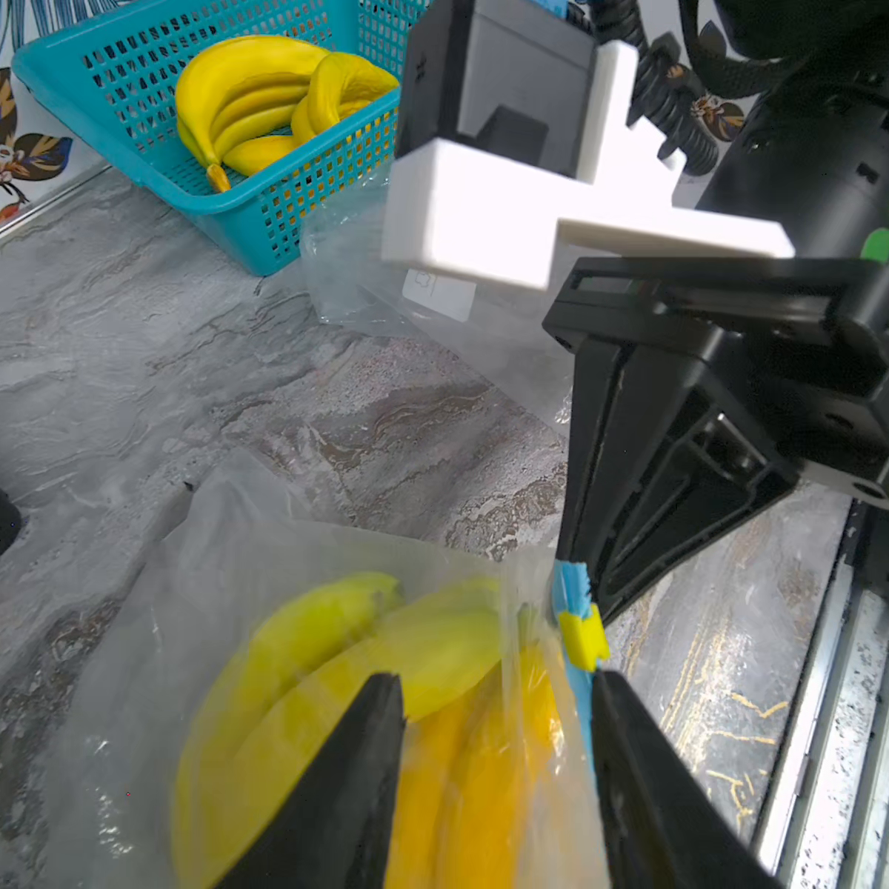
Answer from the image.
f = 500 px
Relative to my fingertips, how far to the side is the yellow slider @ x=581, y=636? Give it in inches. Just the number. Count right as positive.
=> +0.8
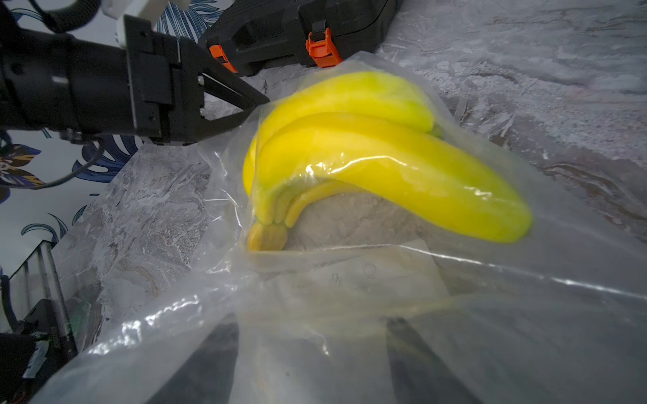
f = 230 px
Relative to my fingertips, how far to the side is the banana @ x=368, y=147? Give it in inches. Just the number. Use signs: + is right.
=> +1.2
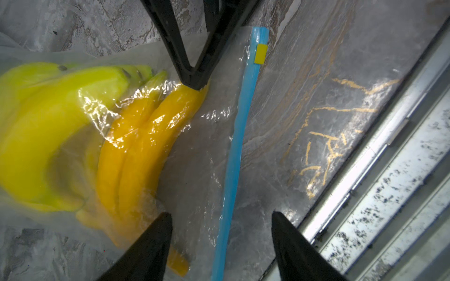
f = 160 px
Relative to my fingertips, how far to the side is the yellow slider? Give it in inches. Just the number. Positive means right.
=> +1.4
